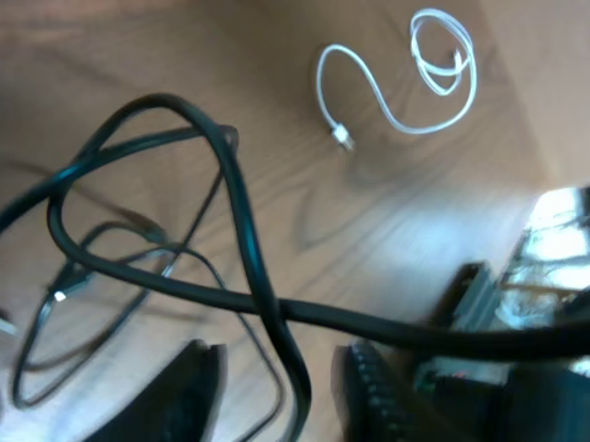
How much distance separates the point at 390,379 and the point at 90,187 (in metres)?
0.231

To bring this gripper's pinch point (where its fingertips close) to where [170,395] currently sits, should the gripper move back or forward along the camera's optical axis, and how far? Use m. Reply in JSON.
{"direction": "back", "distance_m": 0.030}

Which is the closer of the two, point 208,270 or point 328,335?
point 208,270

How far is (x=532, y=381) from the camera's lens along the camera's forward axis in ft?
0.955

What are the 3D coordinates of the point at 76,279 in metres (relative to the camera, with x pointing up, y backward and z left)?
(-0.035, -0.232, 0.130)

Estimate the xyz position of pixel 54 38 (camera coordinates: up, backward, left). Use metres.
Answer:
(0.115, -0.244, 0.152)

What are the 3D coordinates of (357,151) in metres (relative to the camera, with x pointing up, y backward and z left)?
(0.072, -0.414, -0.063)

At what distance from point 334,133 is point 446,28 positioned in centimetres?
32.8

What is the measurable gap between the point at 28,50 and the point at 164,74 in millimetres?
85

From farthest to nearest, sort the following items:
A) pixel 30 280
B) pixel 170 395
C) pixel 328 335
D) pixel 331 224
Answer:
1. pixel 331 224
2. pixel 328 335
3. pixel 30 280
4. pixel 170 395

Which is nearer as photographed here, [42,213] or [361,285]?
[42,213]

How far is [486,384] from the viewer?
32.6 cm

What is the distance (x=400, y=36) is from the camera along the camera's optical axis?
503 millimetres

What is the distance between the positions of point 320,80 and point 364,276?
0.198m

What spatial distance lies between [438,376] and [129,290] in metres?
0.285

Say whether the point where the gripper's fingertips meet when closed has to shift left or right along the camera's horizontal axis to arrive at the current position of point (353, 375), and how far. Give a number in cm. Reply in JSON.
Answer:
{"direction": "right", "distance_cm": 1.7}

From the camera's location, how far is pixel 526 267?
2420 millimetres

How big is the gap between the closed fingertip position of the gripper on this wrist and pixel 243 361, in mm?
215

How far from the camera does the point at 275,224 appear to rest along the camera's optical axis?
334mm

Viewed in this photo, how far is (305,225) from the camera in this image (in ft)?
1.163

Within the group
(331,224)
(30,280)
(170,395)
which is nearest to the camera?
(170,395)

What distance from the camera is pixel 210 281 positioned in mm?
288

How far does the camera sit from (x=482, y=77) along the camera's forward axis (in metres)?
0.635

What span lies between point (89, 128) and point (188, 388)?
22.8 centimetres

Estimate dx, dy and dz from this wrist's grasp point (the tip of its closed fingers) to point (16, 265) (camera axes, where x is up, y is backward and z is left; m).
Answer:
(0.009, -0.119, 0.150)

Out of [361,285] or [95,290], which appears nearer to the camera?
[95,290]

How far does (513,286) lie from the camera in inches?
83.41
